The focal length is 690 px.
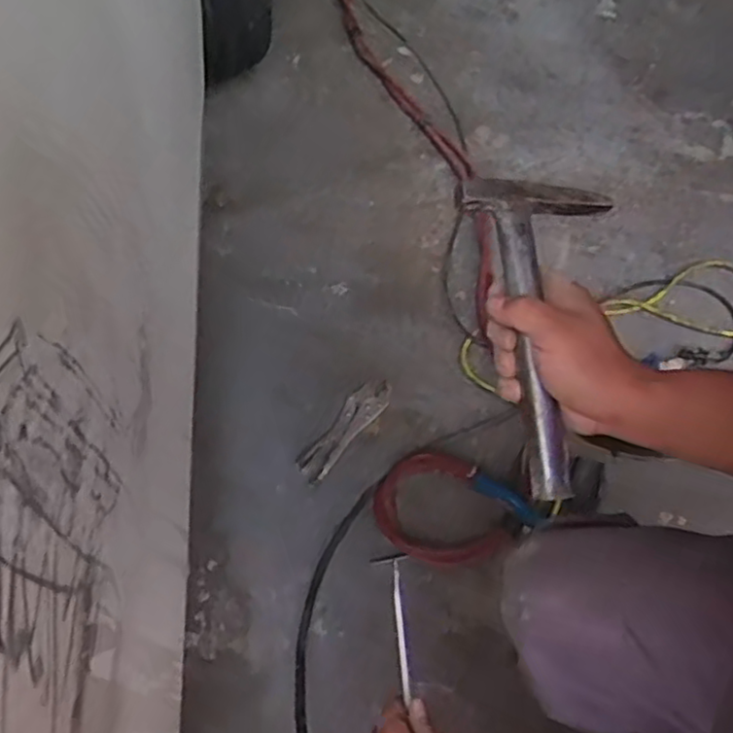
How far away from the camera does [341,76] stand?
150.2 cm

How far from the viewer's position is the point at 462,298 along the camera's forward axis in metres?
1.24

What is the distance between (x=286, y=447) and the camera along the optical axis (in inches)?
42.11

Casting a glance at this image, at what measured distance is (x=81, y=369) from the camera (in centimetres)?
41.2

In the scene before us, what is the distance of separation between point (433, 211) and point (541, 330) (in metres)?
0.94

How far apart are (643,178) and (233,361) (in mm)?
897

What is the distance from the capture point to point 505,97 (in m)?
1.54

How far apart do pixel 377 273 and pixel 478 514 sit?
47.7 centimetres

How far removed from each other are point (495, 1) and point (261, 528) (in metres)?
1.36

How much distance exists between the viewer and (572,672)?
1.814 feet

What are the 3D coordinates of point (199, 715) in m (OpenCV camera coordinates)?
(-0.209, 0.438, 0.870)

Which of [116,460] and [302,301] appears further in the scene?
[302,301]

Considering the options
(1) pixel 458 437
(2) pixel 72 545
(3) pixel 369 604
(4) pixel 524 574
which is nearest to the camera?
(2) pixel 72 545

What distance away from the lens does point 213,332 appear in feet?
3.65

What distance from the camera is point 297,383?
44.74 inches

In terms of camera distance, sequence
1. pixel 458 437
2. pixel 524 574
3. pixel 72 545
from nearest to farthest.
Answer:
pixel 72 545 < pixel 524 574 < pixel 458 437

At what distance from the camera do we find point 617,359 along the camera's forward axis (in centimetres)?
44.6

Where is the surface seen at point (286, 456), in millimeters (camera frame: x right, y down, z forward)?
(-123, 138, 1067)

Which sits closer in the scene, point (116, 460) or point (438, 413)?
point (116, 460)

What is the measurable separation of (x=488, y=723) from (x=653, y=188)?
3.405 ft

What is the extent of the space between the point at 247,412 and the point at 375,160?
0.63 metres

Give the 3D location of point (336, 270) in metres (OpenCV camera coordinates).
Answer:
(-0.054, -0.174, 1.263)

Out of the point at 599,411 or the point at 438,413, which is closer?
the point at 599,411
